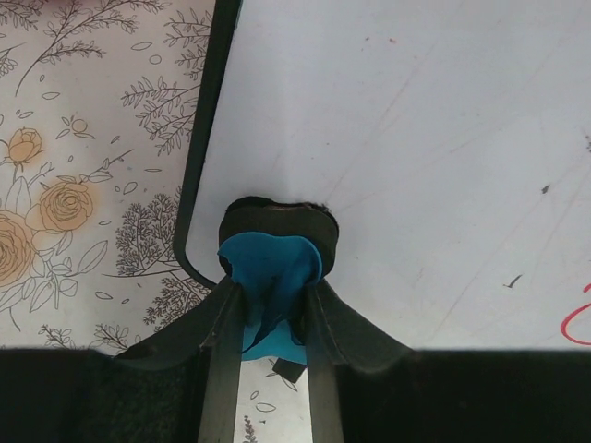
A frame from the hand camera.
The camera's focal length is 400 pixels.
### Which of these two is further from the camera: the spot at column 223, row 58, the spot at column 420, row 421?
the spot at column 223, row 58

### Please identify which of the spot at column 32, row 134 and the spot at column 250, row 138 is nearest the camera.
the spot at column 250, row 138

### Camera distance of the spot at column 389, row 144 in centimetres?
11.5 centimetres

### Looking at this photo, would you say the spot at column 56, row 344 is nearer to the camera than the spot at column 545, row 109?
no

